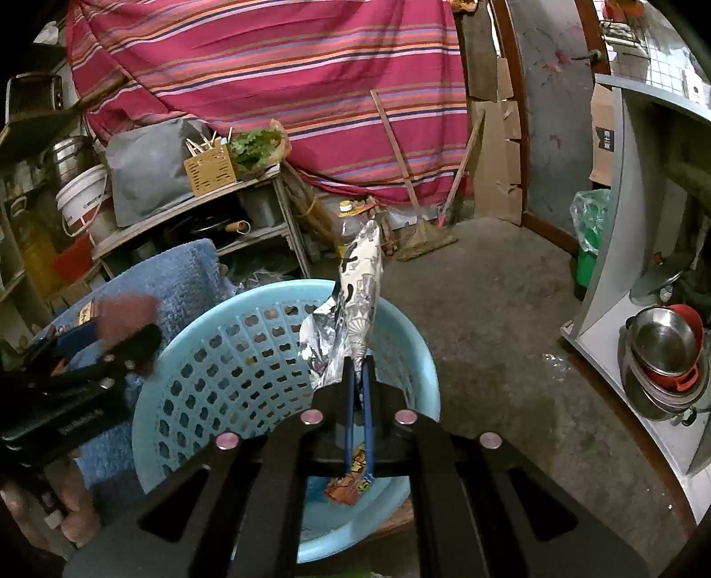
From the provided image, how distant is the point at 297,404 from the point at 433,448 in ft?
1.11

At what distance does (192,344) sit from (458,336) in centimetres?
79.1

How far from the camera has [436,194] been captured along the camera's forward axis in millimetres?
1354

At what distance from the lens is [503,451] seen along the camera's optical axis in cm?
5.8

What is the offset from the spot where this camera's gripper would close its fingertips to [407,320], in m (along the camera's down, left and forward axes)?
(-0.014, -0.038, 0.080)

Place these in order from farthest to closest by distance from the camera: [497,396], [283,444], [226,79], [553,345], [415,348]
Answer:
1. [226,79]
2. [553,345]
3. [497,396]
4. [415,348]
5. [283,444]

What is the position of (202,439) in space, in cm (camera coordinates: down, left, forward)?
(15.7, 16.4, 22.8)

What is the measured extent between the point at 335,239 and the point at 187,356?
94.7 cm

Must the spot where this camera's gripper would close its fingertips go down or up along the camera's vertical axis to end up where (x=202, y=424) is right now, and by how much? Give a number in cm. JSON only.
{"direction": "down", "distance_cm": 10.6}

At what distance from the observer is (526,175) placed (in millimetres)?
1141

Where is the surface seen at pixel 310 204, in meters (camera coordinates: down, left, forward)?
(-0.367, 0.195, 1.102)

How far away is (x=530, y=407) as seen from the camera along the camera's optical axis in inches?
23.01

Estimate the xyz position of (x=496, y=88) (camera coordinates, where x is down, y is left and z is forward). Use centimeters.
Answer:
(-107.8, -74.0, 101.1)

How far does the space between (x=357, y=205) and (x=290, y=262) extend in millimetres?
362

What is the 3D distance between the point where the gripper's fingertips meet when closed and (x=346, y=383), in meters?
0.03

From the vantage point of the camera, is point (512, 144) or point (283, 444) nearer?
point (283, 444)

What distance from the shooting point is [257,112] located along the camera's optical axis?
92.7 cm

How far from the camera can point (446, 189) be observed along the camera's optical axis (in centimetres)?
135.1

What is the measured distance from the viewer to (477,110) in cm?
114.3

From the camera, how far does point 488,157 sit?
1.27 m

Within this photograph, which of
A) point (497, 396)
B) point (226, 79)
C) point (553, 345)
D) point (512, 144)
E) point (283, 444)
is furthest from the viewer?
point (512, 144)

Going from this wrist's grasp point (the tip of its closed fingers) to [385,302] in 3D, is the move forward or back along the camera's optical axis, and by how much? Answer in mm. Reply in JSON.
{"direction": "forward", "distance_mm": 101}

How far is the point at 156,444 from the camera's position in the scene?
15.7cm

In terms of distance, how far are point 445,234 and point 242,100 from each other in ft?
3.78

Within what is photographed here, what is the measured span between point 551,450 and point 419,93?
1501mm

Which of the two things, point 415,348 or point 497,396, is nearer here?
point 415,348

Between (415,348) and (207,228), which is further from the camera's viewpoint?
(207,228)
